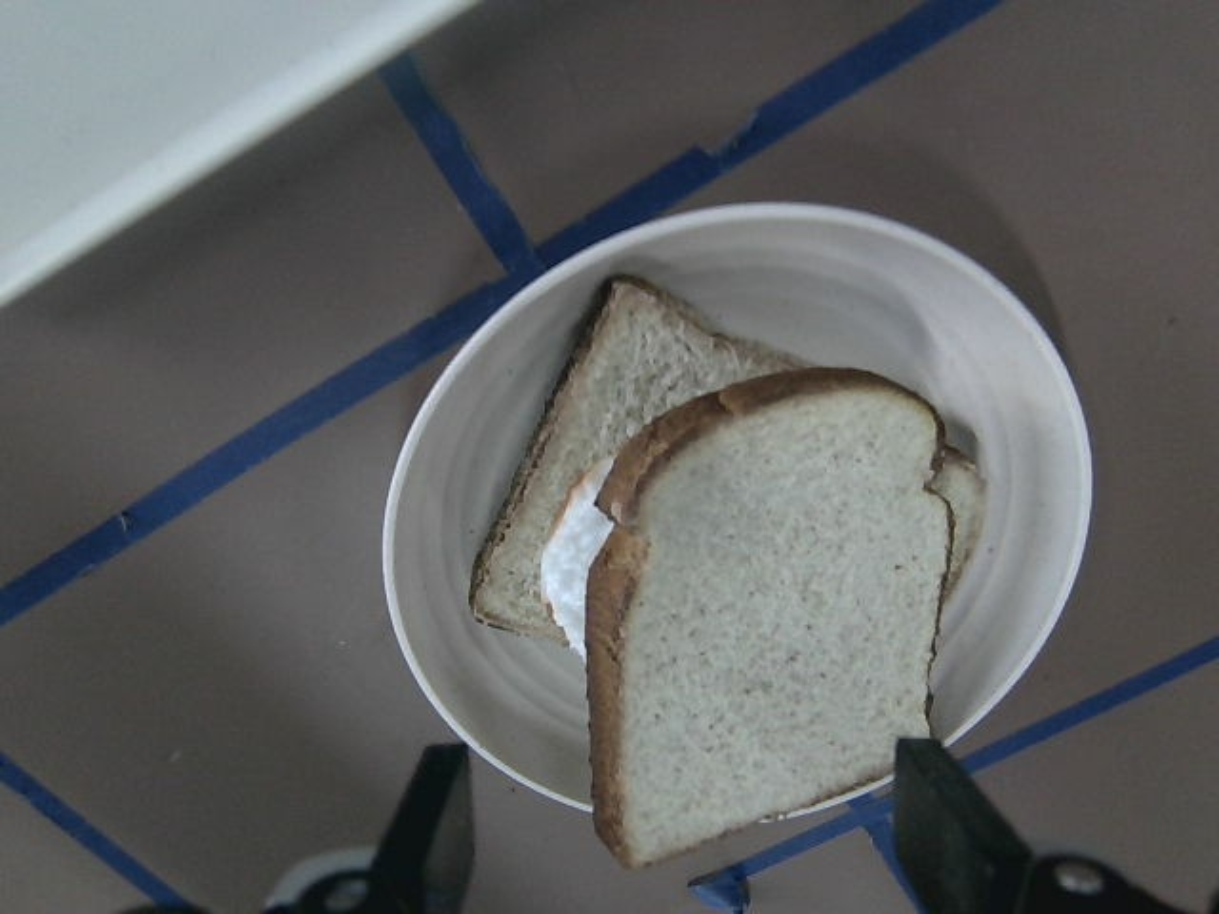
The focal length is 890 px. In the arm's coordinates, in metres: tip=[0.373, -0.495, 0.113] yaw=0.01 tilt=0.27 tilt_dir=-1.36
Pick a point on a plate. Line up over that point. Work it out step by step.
Plate: pixel (840, 286)
Spot straight below the gripper: (647, 604)
Offset right in the image: about 0.054 m
Offset up in the image: about 0.068 m
Image right, in the arm's axes = (cos(yaw), sin(yaw)) = (cos(0.01), sin(0.01)) = (1.000, 0.010)
Image up, in the arm's axes = (-sin(yaw), cos(yaw)) = (-0.010, 1.000)
Move = offset right * image right + offset up * image up = 0.054 * (1.000, 0.010) + 0.068 * (-0.010, 1.000) = (0.053, 0.069) m
Target = tip + move = (0.373, -0.495) + (0.053, 0.069) = (0.426, -0.426) m
Distance to move = sqrt(0.053^2 + 0.069^2) = 0.087 m
Lined up already (within 0.02 m)? 0.087 >= 0.02, so no
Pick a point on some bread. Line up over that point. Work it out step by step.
Bread: pixel (768, 572)
Spot straight below the gripper: (647, 604)
Offset right in the image: about 0.032 m
Offset up in the image: about 0.002 m
Image right, in the arm's axes = (cos(yaw), sin(yaw)) = (cos(0.01), sin(0.01)) = (1.000, 0.010)
Image up, in the arm's axes = (-sin(yaw), cos(yaw)) = (-0.010, 1.000)
Move = offset right * image right + offset up * image up = 0.032 * (1.000, 0.010) + 0.002 * (-0.010, 1.000) = (0.032, 0.002) m
Target = tip + move = (0.373, -0.495) + (0.032, 0.002) = (0.405, -0.493) m
Distance to move = sqrt(0.032^2 + 0.002^2) = 0.032 m
Lined up already (within 0.02 m)? 0.032 >= 0.02, so no
